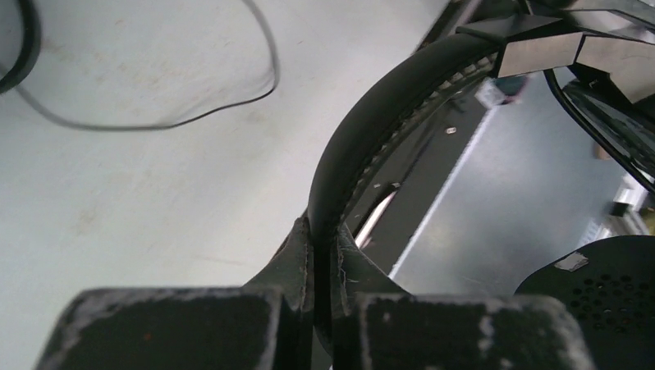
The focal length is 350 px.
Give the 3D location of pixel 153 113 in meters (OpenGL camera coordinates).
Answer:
(-0.157, 0.064, -0.317)

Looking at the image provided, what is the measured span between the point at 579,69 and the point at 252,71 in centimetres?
30.3

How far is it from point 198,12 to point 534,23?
31.0 cm

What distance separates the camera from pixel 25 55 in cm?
26.3

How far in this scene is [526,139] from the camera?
541mm

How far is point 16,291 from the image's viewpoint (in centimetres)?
29.0

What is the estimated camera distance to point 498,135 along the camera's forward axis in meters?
0.513

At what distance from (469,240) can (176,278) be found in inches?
15.49

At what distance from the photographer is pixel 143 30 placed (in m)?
0.306

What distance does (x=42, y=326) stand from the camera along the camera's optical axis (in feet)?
0.985

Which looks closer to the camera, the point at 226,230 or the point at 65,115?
the point at 65,115

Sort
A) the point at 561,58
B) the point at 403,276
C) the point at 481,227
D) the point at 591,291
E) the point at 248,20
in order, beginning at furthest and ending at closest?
1. the point at 481,227
2. the point at 403,276
3. the point at 248,20
4. the point at 591,291
5. the point at 561,58

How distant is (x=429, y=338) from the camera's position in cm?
3.2

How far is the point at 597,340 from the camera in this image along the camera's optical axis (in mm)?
154

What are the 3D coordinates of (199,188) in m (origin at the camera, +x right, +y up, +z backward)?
(-0.124, -0.003, -0.343)

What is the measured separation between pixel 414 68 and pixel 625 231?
2.586 feet

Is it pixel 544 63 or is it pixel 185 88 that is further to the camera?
pixel 185 88

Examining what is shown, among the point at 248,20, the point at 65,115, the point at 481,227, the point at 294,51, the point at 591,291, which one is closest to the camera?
the point at 591,291

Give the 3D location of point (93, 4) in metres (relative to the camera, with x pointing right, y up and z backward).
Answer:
(-0.193, 0.149, -0.288)

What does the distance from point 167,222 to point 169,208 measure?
1.4 cm

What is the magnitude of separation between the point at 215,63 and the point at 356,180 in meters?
0.285

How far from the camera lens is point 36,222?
290 millimetres

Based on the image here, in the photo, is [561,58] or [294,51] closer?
[561,58]
